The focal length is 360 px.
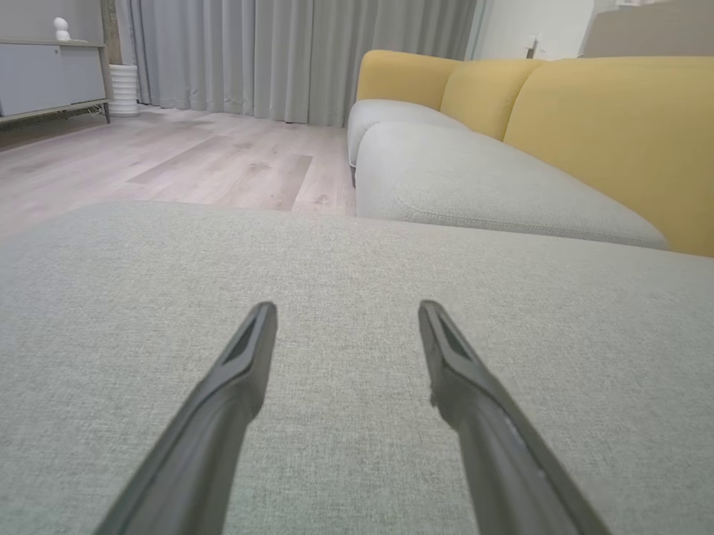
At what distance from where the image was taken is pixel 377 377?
213 mm

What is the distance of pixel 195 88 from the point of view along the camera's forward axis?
3437 mm

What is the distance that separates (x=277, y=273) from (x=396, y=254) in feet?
0.395

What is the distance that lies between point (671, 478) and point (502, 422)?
0.193 m

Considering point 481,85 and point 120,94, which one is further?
point 120,94

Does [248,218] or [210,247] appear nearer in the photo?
[210,247]

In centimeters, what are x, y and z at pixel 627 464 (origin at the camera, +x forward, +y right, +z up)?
(18.4, 14.2, -10.3)

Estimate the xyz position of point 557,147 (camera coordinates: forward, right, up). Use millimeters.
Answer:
(1220, 657, 394)

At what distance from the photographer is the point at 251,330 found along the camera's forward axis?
0.093 metres

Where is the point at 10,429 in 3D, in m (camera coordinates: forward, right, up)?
(0.159, -0.167, -0.078)

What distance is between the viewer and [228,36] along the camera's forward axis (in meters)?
3.255

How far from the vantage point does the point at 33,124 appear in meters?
2.268

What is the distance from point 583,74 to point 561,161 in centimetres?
27.1

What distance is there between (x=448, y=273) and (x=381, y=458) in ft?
0.641

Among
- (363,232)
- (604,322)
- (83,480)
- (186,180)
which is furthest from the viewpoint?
(186,180)

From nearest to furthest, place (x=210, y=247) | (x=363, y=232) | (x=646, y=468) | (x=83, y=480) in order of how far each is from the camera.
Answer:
(x=83, y=480), (x=646, y=468), (x=210, y=247), (x=363, y=232)

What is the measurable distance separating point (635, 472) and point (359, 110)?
234.8 centimetres

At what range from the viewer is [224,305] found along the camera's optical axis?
25.4cm

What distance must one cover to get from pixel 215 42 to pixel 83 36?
1079mm

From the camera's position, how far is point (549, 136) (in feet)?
4.187

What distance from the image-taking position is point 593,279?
356 millimetres

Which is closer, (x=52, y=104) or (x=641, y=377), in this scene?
(x=641, y=377)

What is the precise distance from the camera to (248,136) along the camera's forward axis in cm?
272.8
